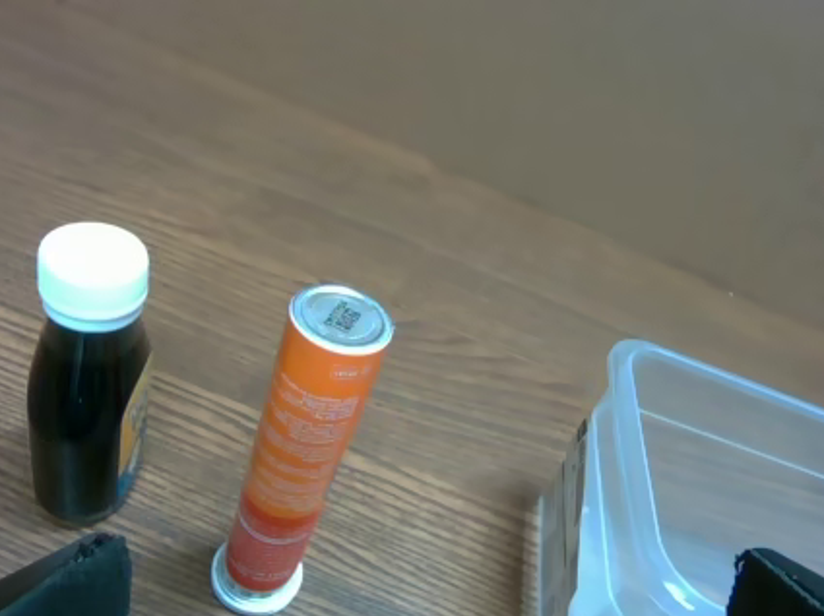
[request] How far apart sideways are the gripper tips and the bottle at [88, 386], and in what direction?
1: left by 104 millimeters
2: right by 104 millimeters
[reply] 1
[request] By how much should the gripper move forward to bring its tips level with the bottle at [88, 386]?
1: 147 millimeters
2: 96 millimeters
3: 41 millimeters
4: 63 millimeters
[reply] 2
